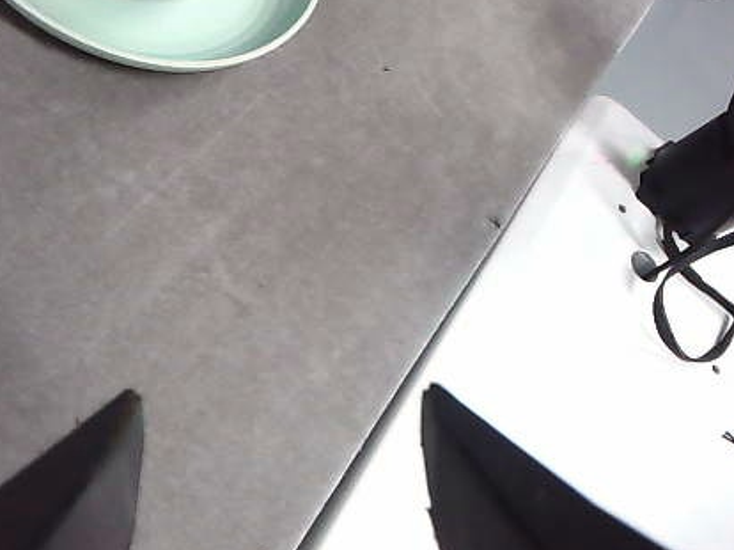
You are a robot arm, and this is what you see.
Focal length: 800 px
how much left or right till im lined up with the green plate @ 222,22 Left: 3.4 centimetres
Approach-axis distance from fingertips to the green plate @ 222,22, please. Approximately 32.6 centimetres
